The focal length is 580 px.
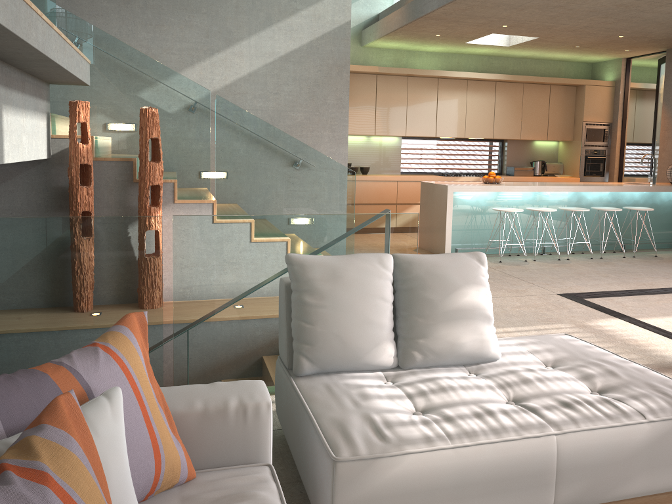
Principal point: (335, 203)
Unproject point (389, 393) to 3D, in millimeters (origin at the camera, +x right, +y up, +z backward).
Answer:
(206, -731, -2231)

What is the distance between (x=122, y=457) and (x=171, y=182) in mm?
3752

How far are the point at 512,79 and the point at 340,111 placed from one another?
13.5ft

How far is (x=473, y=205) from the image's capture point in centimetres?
739

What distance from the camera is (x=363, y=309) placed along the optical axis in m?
2.43

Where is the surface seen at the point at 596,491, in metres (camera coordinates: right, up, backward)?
(0.91, -1.00, -2.02)

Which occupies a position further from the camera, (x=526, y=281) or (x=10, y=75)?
(x=526, y=281)

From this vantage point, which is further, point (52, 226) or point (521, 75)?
point (521, 75)

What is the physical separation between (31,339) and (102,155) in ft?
7.49

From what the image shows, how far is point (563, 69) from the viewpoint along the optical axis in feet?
34.1

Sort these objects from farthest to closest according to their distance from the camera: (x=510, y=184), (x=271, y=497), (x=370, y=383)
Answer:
1. (x=510, y=184)
2. (x=370, y=383)
3. (x=271, y=497)

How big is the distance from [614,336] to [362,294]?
8.86 feet

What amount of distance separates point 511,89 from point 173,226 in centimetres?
804

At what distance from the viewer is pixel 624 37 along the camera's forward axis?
8126 millimetres

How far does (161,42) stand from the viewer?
237 inches

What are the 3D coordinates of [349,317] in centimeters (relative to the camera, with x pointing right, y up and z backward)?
(6, -48, -240)

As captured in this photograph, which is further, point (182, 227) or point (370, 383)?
point (182, 227)

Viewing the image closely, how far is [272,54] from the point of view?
6.35m

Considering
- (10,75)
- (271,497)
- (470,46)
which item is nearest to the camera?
(271,497)

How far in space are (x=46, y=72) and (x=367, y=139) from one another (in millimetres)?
6266

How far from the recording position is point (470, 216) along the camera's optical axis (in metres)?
7.39

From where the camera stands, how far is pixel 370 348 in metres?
2.43

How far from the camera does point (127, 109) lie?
4.76 meters
